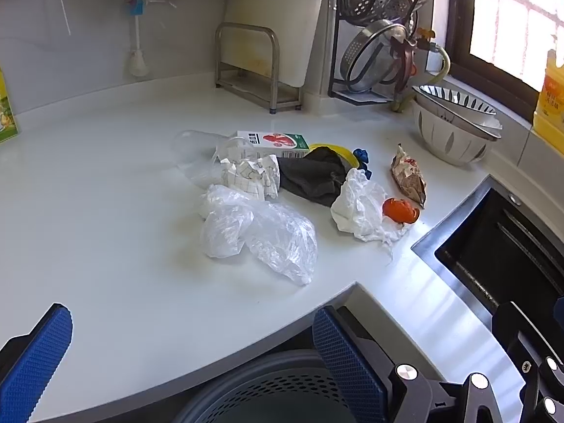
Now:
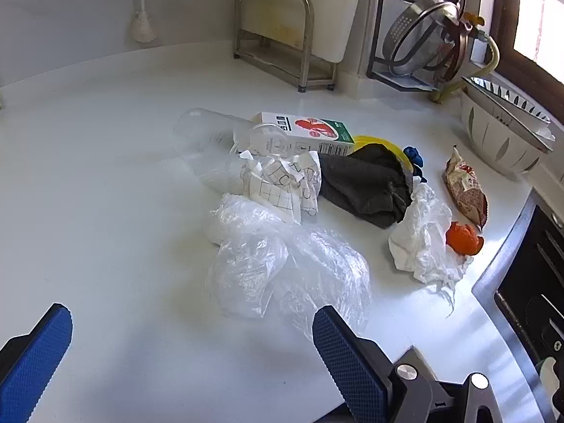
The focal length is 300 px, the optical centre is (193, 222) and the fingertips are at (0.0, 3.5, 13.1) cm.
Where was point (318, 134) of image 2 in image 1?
[280, 145]
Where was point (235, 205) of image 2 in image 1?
[217, 190]
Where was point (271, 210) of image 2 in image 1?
[242, 193]
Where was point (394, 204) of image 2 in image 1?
[336, 187]
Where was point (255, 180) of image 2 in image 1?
[230, 175]
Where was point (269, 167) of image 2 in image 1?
[241, 167]
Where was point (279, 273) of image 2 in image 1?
[248, 229]
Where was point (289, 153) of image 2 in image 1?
[257, 158]
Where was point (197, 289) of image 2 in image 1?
[191, 249]
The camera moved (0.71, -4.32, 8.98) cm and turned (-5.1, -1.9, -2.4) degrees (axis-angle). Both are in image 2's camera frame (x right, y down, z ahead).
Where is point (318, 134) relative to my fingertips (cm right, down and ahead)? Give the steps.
In image 1: (280, 145)
Lens distortion: too large to triangulate
Depth ≈ 27.6 cm
Right of the camera ≈ 12.7 cm
Down from the camera ≈ -8.9 cm
From the fingertips = (right, down, depth) - fingertips = (12.7, -8.9, 27.6) - (0.0, 3.5, 13.1) = (12.7, -12.4, 14.5) cm
Between the fingers? no
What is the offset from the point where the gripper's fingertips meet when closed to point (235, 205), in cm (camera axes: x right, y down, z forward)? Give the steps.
In image 1: (217, 190)
Lens distortion: small
Without the rotation = (217, 190) rotated by (5.1, 1.9, 2.4) degrees = (229, 164)
Parallax in y = 164 - 205 = -41 px
Pixels from centre = 164 - 222 = -58 px
Depth = (focal length × move down - pixels from centre × move ahead) / parallax = (300 × (-4.32) - (-58) × 8.98) / (-41) = (-1296 - (-520.84)) / (-41) = -775.16 / (-41) = 18.9 cm
Right of the camera = (x - centre x) × depth / focal length = (235 - 193) × 18.9 / 300 = 2.6 cm
Down from the camera = (y - centre y) × depth / focal length = (205 - 222) × 18.9 / 300 = -1.1 cm
From the fingertips = (right, down, depth) - fingertips = (2.6, -1.1, 18.9) - (0.0, 3.5, 13.1) = (2.6, -4.6, 5.8) cm
Between the fingers? no
